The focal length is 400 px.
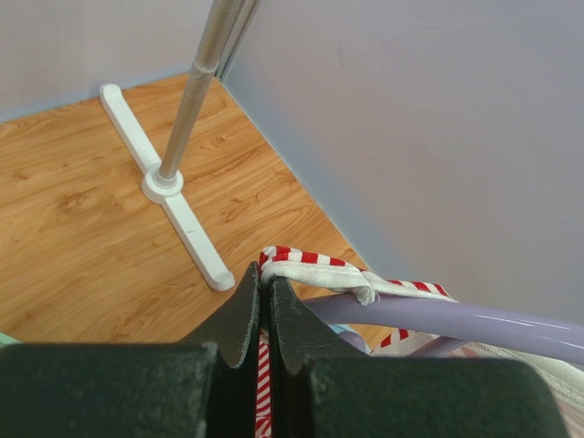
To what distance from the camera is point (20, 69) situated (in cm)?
48.7

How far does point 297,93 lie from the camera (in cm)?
71.5

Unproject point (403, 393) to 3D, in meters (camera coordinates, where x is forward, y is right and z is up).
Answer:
(0.032, 0.009, -0.014)

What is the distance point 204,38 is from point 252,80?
41.7cm

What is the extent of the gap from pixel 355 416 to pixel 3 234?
562 mm

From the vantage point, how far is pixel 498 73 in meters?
0.507

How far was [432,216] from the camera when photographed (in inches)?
25.45

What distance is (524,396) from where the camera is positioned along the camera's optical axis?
0.032 metres

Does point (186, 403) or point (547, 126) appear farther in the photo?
point (547, 126)

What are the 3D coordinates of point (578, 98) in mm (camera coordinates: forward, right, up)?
(466, 325, 137)

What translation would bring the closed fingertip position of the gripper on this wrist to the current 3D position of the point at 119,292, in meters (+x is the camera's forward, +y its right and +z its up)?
(0.351, -0.215, -0.075)

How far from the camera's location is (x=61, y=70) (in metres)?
0.534

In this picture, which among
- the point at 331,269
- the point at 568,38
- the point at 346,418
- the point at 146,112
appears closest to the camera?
the point at 346,418

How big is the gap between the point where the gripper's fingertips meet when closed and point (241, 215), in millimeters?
506

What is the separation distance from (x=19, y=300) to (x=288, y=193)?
0.444 meters

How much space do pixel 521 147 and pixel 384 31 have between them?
9.64 inches

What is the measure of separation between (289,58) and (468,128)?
0.324m

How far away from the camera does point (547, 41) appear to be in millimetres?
462

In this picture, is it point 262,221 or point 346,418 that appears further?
point 262,221

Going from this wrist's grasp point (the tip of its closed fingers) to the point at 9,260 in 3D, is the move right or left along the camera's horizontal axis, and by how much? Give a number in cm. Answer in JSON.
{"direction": "left", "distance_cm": 33.2}

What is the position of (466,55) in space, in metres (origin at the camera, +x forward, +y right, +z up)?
(0.520, 0.223, 0.210)

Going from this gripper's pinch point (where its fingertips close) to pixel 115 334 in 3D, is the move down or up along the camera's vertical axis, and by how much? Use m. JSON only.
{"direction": "down", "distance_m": 0.123}

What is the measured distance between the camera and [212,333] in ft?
0.272

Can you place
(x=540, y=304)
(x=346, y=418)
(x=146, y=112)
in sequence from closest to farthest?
(x=346, y=418), (x=540, y=304), (x=146, y=112)

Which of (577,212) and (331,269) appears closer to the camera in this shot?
(331,269)

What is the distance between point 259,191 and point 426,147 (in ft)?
0.915

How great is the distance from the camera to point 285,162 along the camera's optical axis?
0.797m
